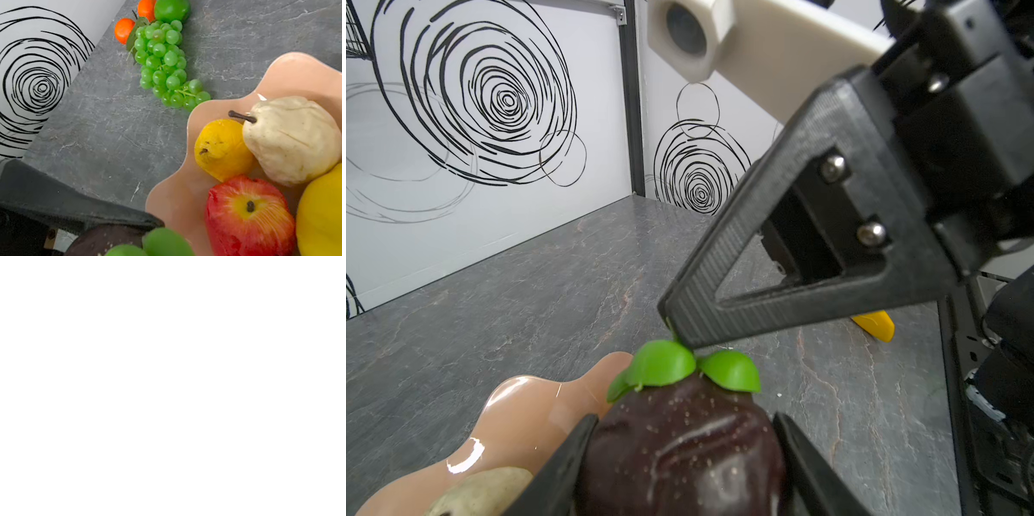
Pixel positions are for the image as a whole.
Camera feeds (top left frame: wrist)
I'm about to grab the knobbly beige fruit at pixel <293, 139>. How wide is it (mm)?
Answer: About 61 mm.
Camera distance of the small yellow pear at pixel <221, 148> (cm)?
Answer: About 26.8 cm.
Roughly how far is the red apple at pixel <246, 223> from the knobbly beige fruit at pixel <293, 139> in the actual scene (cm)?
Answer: About 6.5 cm.
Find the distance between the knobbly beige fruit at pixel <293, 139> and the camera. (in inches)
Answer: About 8.9 in.
